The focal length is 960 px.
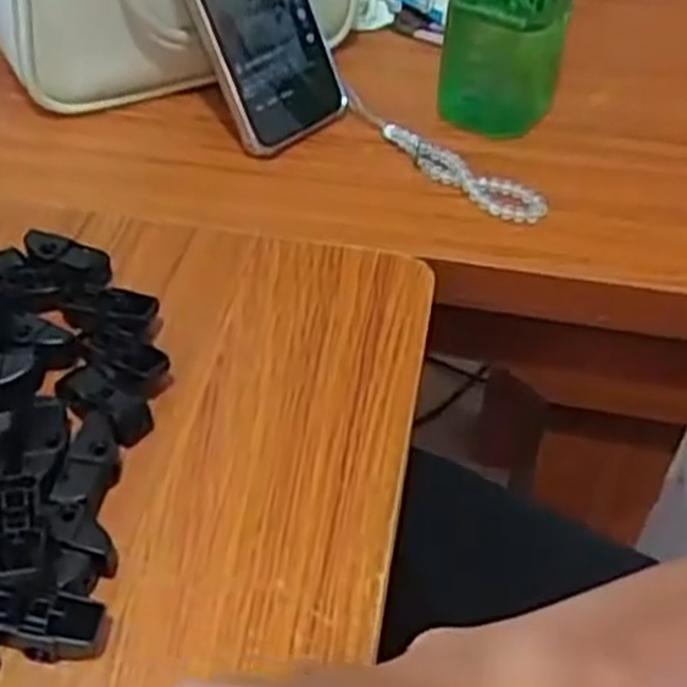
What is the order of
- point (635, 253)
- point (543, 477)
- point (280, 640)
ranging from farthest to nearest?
point (543, 477) → point (635, 253) → point (280, 640)

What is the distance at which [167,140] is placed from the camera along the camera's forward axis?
0.562 meters

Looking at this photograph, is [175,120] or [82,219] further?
[175,120]

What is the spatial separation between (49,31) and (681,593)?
1.455 ft

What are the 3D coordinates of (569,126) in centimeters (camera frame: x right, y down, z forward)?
(13.7, -13.3, 59.4)

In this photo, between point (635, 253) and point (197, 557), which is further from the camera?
point (635, 253)

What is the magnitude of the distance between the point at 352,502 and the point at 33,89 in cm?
34.1

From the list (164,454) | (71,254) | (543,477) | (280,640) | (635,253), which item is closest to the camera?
(280,640)

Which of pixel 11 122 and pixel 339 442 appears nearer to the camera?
pixel 339 442

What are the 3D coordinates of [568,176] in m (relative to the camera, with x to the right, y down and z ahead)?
(0.126, -0.095, 0.552)

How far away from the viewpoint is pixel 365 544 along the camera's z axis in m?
0.368

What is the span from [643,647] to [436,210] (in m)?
0.291

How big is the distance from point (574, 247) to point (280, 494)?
0.219 metres

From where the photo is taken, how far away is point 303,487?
38.6 centimetres

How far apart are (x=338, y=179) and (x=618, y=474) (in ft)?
0.857

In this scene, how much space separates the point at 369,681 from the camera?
0.258 meters

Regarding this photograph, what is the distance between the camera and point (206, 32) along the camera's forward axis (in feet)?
1.734

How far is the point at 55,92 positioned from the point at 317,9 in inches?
7.36

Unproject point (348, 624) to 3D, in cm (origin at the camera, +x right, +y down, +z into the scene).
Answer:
(0.1, 10.0, 34.5)

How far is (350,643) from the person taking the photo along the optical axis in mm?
340

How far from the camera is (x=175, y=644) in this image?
1.102ft

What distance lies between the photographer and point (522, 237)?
0.510 meters

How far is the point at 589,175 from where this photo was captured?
1.823 ft
